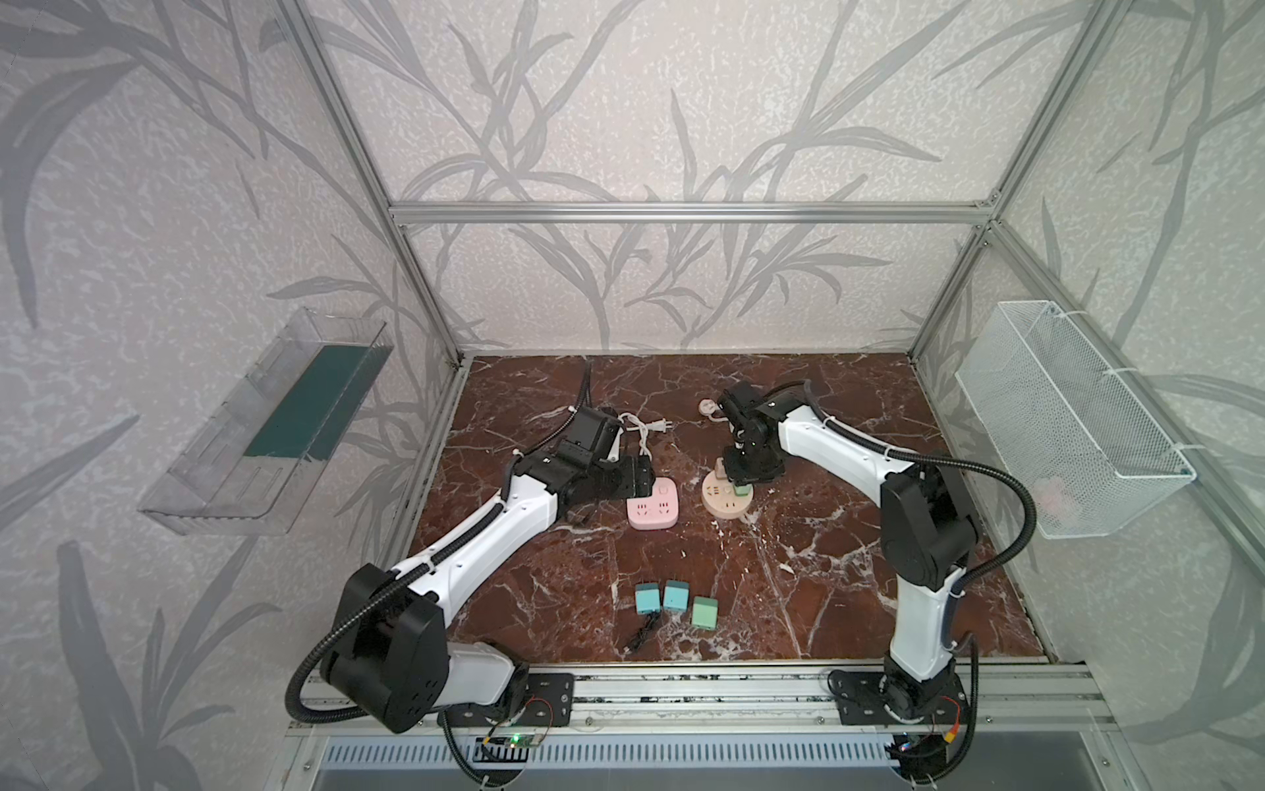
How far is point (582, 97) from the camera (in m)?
0.829
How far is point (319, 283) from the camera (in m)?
0.808
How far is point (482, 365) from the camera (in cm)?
122.6
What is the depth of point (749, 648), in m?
0.804
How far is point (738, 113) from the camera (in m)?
0.852
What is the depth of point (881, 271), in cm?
111.1
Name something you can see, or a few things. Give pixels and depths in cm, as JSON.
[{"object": "aluminium front rail", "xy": [1014, 698], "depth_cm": 76.9}]
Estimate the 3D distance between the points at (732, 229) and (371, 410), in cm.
81.5
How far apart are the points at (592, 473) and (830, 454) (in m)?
0.320
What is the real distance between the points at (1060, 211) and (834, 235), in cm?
38.1
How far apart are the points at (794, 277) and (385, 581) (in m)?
0.987
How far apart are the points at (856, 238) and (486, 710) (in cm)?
109.1
